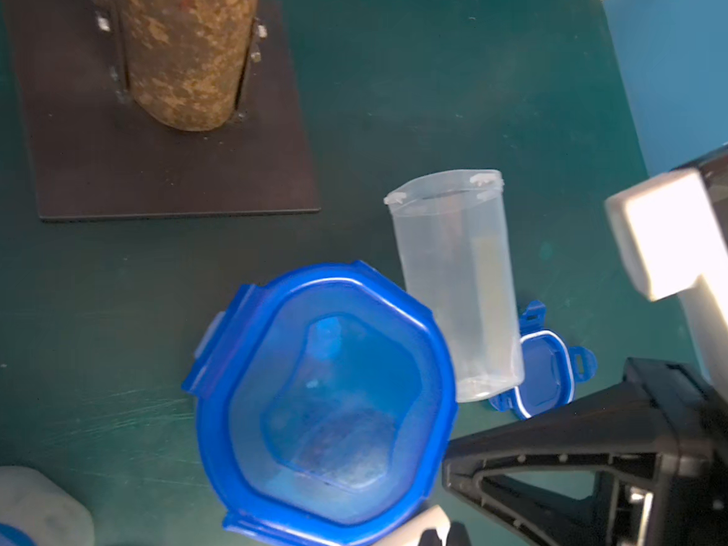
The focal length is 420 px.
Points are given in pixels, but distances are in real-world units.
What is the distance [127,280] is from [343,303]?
0.159 meters

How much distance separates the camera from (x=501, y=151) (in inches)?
15.02

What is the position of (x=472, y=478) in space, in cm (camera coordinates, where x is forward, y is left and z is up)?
(14.4, -4.0, -7.1)

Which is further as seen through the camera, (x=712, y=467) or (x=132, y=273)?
(x=132, y=273)

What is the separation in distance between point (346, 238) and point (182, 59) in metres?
0.133

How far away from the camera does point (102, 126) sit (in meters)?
0.257

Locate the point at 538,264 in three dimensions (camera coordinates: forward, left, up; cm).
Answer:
(37.6, -16.8, 0.6)

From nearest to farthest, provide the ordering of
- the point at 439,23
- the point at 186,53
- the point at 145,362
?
the point at 186,53 < the point at 145,362 < the point at 439,23

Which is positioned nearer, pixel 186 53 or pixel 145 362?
pixel 186 53

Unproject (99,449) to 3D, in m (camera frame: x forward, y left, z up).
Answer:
(0.231, 0.128, -0.083)

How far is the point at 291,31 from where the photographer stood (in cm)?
31.6

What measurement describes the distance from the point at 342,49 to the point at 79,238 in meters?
0.207

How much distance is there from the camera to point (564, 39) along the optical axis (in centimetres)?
45.2

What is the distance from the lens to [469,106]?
37.4 centimetres

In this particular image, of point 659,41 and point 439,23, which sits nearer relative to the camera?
point 439,23

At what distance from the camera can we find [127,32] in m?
0.207

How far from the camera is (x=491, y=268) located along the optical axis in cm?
25.5

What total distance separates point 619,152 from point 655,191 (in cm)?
46.0

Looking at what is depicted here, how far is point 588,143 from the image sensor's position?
441mm

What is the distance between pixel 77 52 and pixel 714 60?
58.2 centimetres

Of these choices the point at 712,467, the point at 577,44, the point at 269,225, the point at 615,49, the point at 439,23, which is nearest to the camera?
the point at 712,467

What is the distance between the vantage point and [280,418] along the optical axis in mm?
128

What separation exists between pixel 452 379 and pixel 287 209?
6.92 inches
